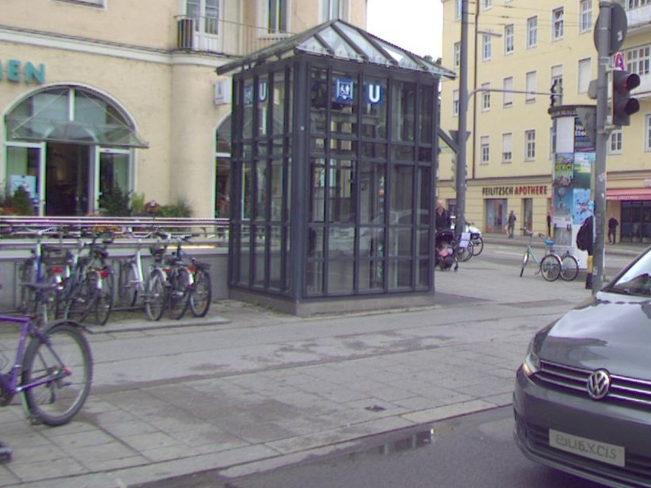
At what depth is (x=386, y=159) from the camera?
1154cm

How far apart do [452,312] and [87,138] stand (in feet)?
41.4

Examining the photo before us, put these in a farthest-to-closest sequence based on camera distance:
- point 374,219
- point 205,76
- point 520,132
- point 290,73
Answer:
point 520,132 > point 205,76 > point 374,219 > point 290,73

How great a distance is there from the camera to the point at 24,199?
18.7 m

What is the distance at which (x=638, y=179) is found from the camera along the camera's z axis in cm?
3970

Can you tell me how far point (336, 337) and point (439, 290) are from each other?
17.1 ft

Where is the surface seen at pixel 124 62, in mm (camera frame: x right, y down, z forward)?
(-4812, -4274, 20097)

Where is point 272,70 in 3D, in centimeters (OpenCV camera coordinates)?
(-73, -238, 1140)

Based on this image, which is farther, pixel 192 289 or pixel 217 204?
pixel 217 204

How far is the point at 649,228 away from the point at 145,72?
28724 mm

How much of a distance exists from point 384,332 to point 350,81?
367 centimetres

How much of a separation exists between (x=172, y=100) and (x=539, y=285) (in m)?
10.6

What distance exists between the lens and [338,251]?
11.4 m

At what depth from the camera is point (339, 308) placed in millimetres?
11183

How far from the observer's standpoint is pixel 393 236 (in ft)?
38.7

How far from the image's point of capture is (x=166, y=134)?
67.9 ft

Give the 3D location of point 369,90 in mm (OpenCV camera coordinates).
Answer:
(649, -2120, 11281)

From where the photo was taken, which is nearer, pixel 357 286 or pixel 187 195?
pixel 357 286

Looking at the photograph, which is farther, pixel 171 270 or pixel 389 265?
pixel 389 265

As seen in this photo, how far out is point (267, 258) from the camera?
42.8ft

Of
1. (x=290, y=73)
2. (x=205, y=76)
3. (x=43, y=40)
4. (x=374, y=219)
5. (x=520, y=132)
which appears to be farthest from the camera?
(x=520, y=132)

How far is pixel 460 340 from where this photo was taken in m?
8.99

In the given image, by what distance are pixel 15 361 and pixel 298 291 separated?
398 centimetres
